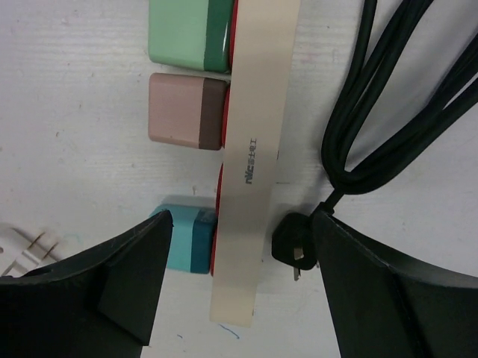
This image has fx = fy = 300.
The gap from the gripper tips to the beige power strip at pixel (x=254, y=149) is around 3.6 cm.
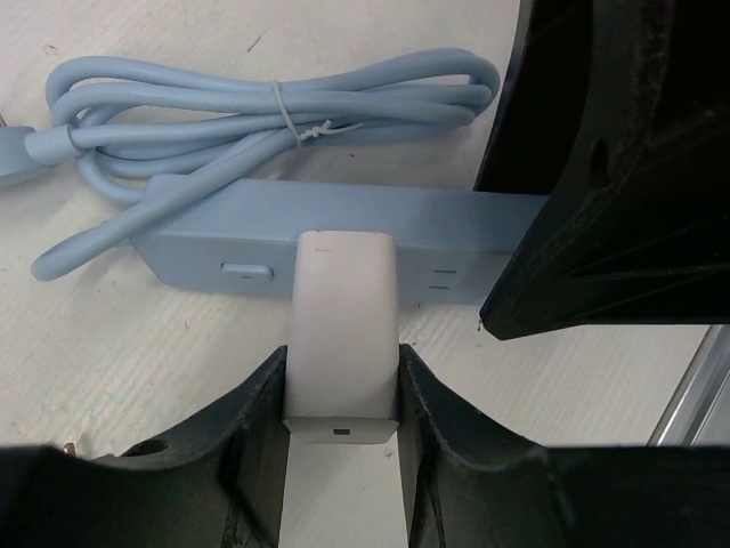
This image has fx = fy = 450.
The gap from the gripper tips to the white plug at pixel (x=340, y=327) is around 1.9 cm.
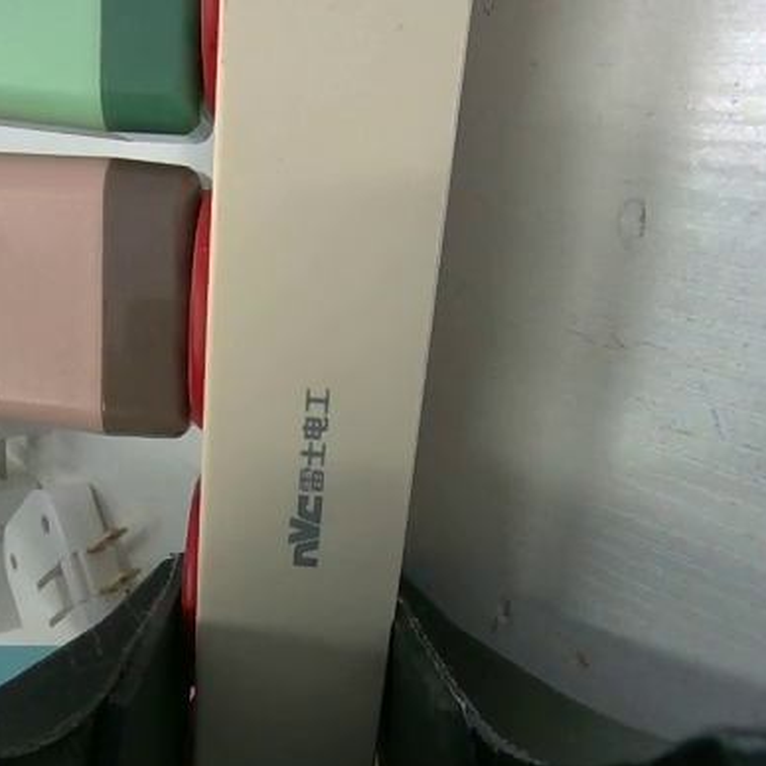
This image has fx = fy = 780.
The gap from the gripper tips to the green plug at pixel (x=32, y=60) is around 9.4 cm.
